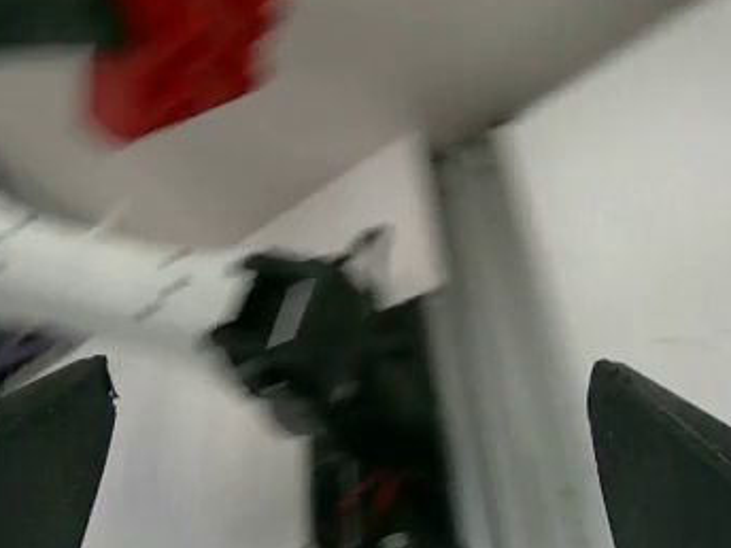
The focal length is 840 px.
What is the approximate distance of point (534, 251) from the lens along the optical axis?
56.7 cm

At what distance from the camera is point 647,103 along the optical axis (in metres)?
0.58

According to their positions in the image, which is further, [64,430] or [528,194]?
[528,194]

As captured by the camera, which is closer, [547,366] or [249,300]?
[249,300]

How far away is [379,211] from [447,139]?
0.10 metres

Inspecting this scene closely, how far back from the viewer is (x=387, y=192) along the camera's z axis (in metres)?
0.70

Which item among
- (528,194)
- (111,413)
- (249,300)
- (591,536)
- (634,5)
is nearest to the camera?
(111,413)

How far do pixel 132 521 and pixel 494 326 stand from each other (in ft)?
1.10

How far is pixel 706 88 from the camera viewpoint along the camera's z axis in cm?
55.4

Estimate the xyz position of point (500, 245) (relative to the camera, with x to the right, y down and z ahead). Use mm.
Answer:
(96, -21, 594)

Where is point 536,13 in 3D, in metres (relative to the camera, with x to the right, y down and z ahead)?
(0.136, -0.208, 0.661)

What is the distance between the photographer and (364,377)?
462 mm

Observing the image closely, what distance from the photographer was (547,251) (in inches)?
21.98

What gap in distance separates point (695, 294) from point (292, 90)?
382mm

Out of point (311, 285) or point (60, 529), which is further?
point (311, 285)

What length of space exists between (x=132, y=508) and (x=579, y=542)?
0.40 meters

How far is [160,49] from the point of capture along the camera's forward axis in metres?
0.15

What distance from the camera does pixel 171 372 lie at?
0.77 m

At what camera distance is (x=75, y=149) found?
2.417 ft

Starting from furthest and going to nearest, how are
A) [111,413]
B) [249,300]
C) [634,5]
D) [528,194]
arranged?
[634,5] > [528,194] > [249,300] > [111,413]

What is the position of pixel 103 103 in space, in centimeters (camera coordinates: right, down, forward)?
(-5.1, -3.3, 16.2)

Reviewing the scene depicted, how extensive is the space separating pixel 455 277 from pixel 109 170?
34.4 cm

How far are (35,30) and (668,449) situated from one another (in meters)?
0.13
